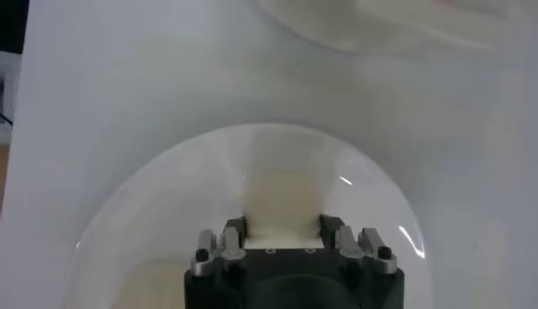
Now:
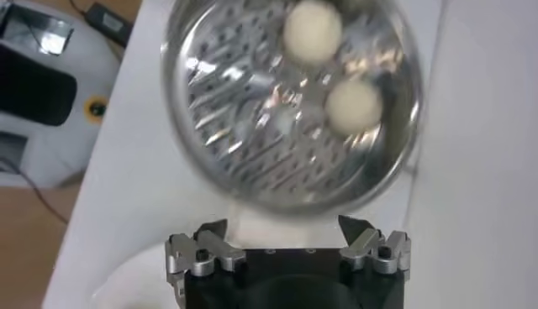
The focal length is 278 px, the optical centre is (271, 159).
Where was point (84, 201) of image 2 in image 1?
[39, 69]
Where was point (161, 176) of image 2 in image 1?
[183, 15]
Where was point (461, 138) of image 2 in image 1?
out of view
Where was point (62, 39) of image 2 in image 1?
out of view
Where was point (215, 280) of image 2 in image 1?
on the gripper
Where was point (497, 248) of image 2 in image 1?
out of view
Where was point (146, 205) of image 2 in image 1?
[163, 72]
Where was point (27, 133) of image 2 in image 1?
[3, 69]
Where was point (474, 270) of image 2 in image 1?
out of view
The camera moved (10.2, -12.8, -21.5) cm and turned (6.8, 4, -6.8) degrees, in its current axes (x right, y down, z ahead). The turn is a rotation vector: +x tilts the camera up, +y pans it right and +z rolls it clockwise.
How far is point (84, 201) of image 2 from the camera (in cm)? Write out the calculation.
In image 1: (39, 69)
Lens distortion: small
Corrected for the turn = (39, 69) rotated by (-6.8, -4, 6.8) degrees = (25, 72)
Disparity in y = 72 − 201 = -129 px
Pixels from centre = 72 − 159 = -87 px
Depth = (focal length × move down − pixels from centre × move ahead) / disparity = (278 × (-12.8) − (-87) × (-21.5)) / (-129) = (-3558.4 − 1870.5) / (-129) = -5428.9 / (-129) = 42.1 cm
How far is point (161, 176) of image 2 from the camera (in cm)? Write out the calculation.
In image 1: (183, 15)
Lens distortion: small
Corrected for the turn = (183, 15) rotated by (-6.8, -4, 6.8) degrees = (182, 42)
Disparity in y = 42 − 176 = -134 px
Pixels from centre = 42 − 159 = -117 px
Depth = (focal length × move down − pixels from centre × move ahead) / disparity = (278 × (-12.8) − (-117) × (-21.5)) / (-134) = (-3558.4 − 2515.5) / (-134) = -6073.9 / (-134) = 45.3 cm
